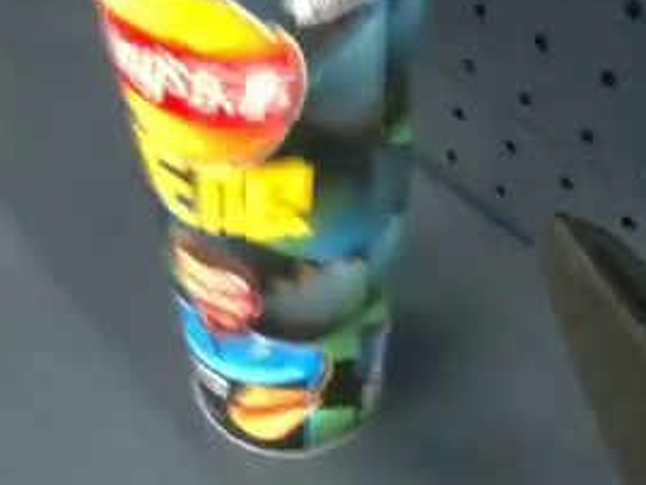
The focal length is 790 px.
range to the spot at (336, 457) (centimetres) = 28.3
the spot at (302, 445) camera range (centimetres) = 27.7
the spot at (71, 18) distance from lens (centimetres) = 44.6
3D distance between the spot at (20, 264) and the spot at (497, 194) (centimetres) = 20.1
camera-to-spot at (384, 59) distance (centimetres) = 16.3
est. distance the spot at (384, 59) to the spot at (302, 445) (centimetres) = 15.6
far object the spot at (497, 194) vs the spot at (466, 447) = spot at (497, 194)
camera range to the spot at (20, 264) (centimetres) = 33.1
